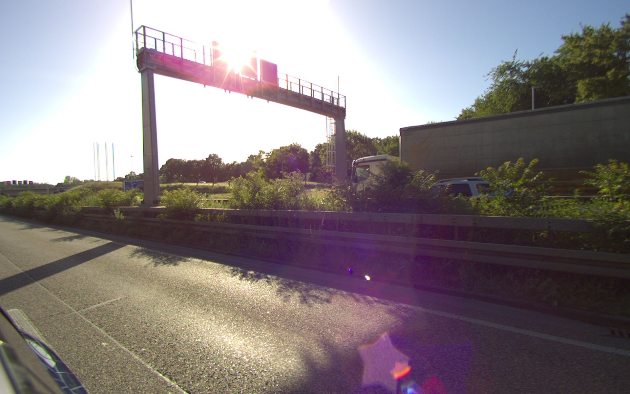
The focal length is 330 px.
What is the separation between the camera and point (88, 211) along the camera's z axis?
1983cm

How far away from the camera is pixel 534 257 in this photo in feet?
15.6

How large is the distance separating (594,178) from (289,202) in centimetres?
657

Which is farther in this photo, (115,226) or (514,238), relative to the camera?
(115,226)

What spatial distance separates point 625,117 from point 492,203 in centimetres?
692

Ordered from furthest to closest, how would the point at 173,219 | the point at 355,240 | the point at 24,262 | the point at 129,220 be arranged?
the point at 129,220 → the point at 173,219 → the point at 24,262 → the point at 355,240

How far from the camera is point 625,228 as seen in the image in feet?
13.7

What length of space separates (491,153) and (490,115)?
1355mm

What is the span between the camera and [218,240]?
379 inches

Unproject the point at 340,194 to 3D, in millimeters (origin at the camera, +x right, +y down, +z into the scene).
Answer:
(739, -31, 7966)

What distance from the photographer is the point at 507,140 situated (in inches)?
460

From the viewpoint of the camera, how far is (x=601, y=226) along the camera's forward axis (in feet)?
14.4

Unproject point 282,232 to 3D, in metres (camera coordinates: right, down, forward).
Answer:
(-0.69, 0.88, 8.09)

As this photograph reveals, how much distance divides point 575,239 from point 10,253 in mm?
13823

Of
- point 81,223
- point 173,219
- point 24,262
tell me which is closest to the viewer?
point 24,262

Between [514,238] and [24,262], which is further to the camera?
[24,262]

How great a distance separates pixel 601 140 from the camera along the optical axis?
1005cm

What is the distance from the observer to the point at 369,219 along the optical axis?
22.2 ft

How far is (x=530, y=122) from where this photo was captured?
11232 millimetres

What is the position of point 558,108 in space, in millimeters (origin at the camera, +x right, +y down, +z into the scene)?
(8127, -2764, 10715)

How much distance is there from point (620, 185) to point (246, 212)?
26.2ft

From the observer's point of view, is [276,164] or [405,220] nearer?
[405,220]

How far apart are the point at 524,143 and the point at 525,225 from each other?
7941 mm
